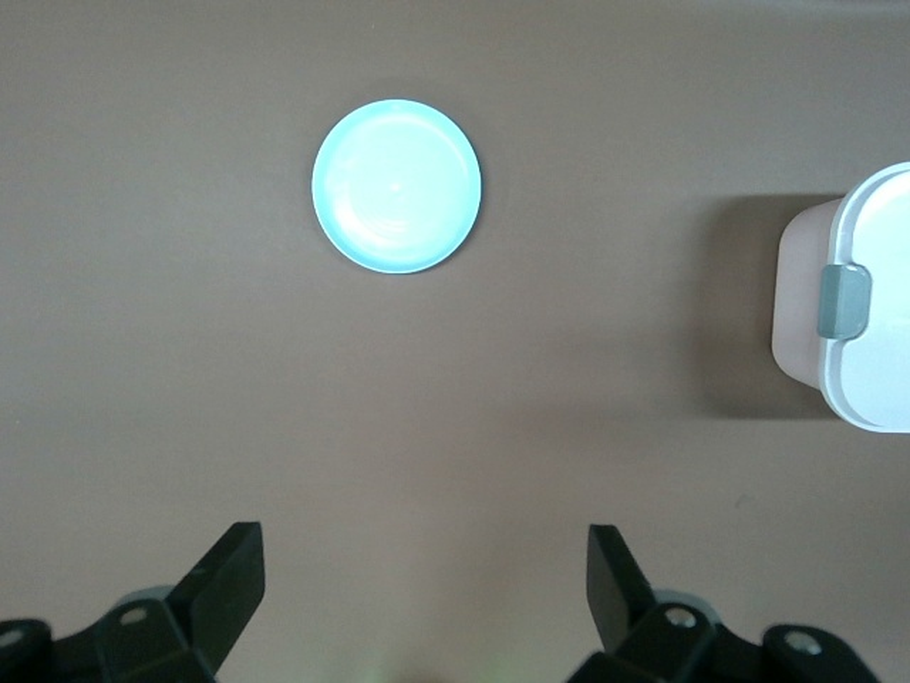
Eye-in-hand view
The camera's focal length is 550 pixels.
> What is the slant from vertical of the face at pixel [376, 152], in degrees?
About 89°
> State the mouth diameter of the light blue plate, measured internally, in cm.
About 16.6 centimetres
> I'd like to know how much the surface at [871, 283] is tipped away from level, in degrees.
About 7°
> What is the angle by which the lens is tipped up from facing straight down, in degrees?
About 7°
